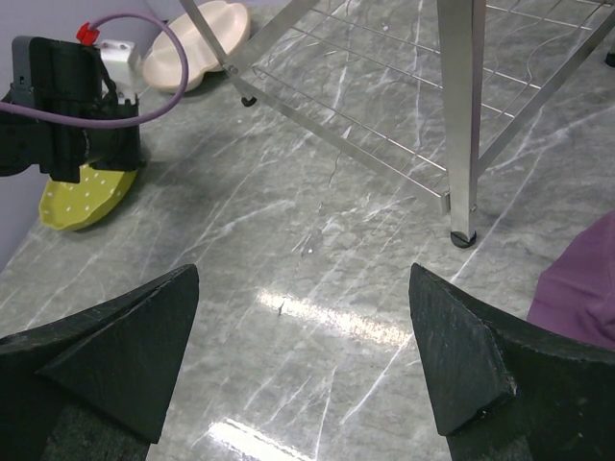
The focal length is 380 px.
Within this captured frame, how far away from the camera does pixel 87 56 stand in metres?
0.358

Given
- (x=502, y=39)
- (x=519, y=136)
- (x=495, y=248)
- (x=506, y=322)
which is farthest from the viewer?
(x=502, y=39)

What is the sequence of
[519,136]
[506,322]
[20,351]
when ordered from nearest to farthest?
[20,351]
[506,322]
[519,136]

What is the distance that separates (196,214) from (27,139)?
8.20 inches

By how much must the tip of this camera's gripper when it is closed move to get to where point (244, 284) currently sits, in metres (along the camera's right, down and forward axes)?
(-0.075, 0.045, 0.280)

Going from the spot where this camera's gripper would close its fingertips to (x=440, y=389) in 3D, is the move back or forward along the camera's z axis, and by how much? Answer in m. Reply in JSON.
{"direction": "back", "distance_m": 0.041}

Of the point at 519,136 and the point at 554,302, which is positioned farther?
the point at 519,136

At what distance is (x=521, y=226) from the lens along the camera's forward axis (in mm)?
353

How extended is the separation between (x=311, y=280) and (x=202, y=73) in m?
0.399

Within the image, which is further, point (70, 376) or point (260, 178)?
point (260, 178)

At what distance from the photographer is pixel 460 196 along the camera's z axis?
298mm

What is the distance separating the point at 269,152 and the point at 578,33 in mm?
391

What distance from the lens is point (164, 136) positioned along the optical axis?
2.004ft

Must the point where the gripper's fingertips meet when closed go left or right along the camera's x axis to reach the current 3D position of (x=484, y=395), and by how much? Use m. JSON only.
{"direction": "right", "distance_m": 0.041}

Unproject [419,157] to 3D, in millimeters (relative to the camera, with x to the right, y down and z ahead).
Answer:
(118, -80, 426)

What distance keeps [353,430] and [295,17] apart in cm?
52.7

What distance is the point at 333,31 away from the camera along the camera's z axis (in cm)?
58.2

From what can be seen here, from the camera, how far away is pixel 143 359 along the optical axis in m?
0.103

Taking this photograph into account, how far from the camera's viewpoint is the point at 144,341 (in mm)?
104

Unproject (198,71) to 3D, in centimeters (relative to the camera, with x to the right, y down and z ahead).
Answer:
(-18.8, -25.4, 60.6)

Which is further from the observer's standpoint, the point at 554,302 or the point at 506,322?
the point at 554,302

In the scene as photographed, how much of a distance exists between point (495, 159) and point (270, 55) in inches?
15.76

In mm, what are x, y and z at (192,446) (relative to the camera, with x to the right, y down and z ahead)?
(-120, 213, 367)

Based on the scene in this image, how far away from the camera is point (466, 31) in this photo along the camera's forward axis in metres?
0.173

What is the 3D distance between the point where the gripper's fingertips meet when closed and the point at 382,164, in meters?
0.234

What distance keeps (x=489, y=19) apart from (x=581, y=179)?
10.20 inches

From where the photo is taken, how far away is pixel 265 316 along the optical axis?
1.321 feet
